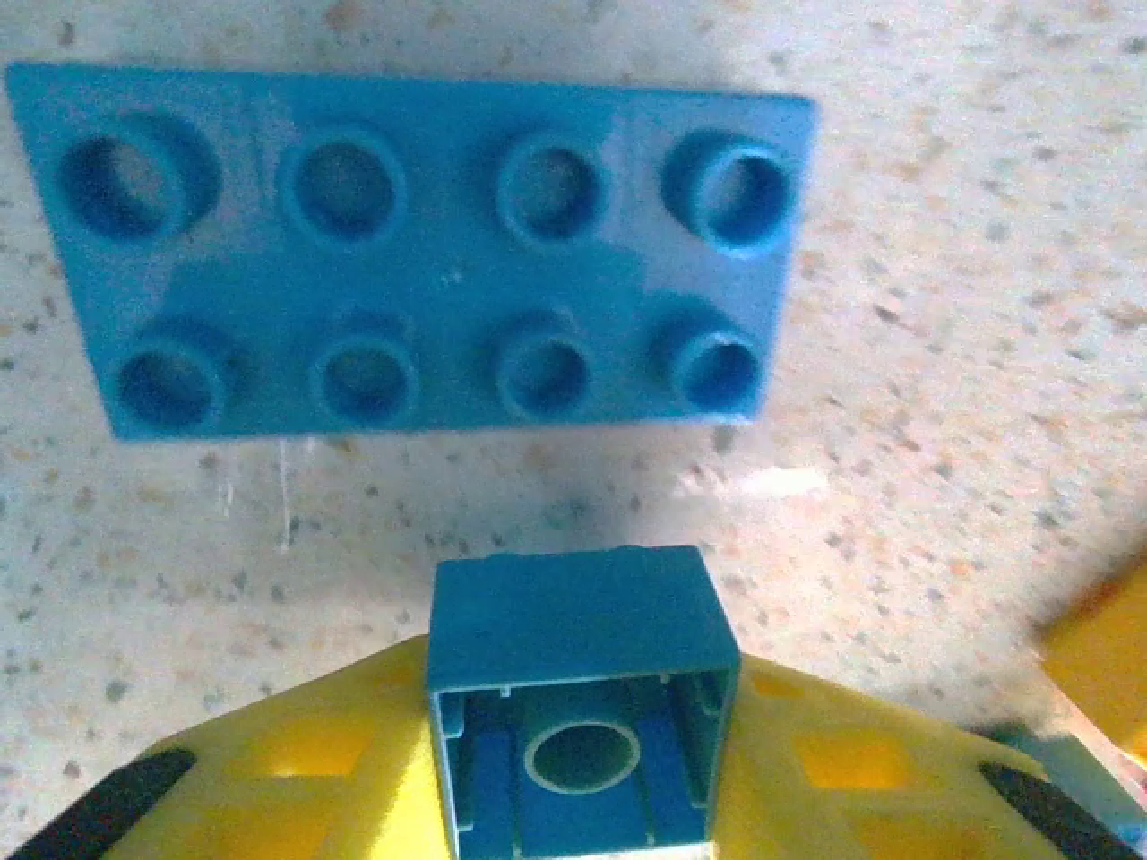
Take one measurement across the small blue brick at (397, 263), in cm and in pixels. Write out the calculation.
Physical size: about 6.2 cm
Endpoints: (57, 249), (784, 280)
Apparent size = sqrt((784 - 57)^2 + (280 - 249)^2) = 728 px
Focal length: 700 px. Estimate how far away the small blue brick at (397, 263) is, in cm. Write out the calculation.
Depth = focal length * physical size / apparent size = 700 * 6.2 / 728 = 6.0 cm
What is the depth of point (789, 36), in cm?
7.4
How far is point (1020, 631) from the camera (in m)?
0.129
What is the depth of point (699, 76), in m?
0.075
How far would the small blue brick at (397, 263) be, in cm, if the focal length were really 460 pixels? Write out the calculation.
Depth = focal length * physical size / apparent size = 460 * 6.2 / 728 = 3.9 cm
